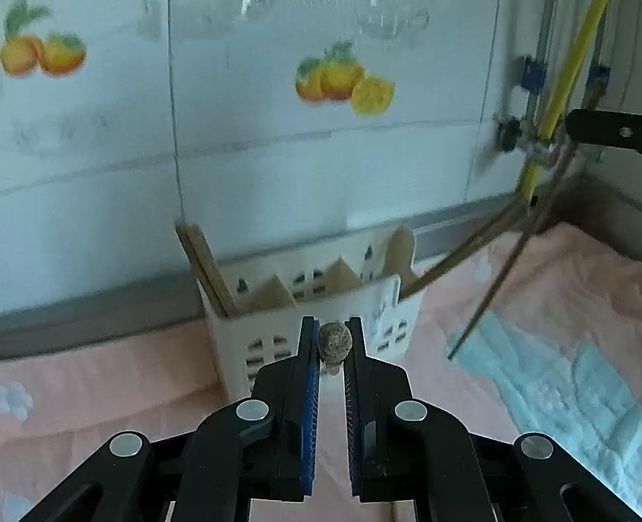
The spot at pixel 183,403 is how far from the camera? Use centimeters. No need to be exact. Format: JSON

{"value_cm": 37}

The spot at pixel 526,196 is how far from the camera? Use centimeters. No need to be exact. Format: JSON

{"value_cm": 53}

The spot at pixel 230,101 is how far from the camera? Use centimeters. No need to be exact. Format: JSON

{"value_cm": 29}

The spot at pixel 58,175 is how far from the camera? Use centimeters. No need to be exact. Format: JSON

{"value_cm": 26}

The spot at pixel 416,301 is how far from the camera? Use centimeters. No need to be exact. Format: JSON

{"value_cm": 37}

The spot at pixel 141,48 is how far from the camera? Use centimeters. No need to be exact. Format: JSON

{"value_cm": 24}

